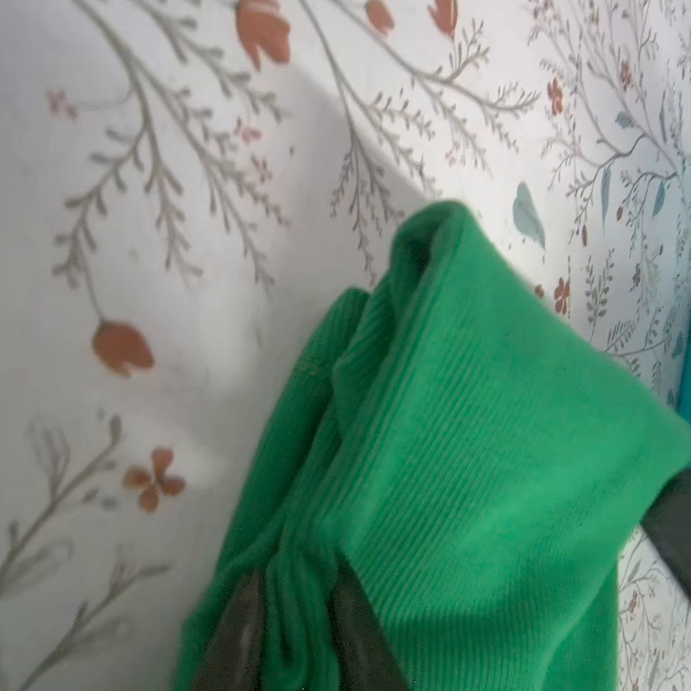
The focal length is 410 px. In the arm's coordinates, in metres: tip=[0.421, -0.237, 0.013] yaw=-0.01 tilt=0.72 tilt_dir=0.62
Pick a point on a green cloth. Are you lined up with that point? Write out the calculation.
Green cloth: at (466, 455)
Where the gripper would land if lowered vertically: (277, 576)
Gap right in the picture ≈ 0.036 m
Gap up in the picture ≈ 0.028 m
Picture right, in the arm's axes = (cos(yaw), sin(yaw)) = (cos(-0.01), sin(-0.01)) = (1.000, -0.010)
Picture up, in the arm's axes = (-sin(yaw), cos(yaw)) = (0.010, 1.000)
Move = gap right * picture right + gap up * picture up = 0.036 * (1.000, -0.010) + 0.028 * (0.010, 1.000) = (0.036, 0.028) m
Target = tip + move = (0.421, -0.237) + (0.036, 0.028) = (0.457, -0.209) m
Length of the move = sqrt(0.036^2 + 0.028^2) = 0.046 m
Lined up (within 0.02 m)? 0.046 >= 0.02, so no
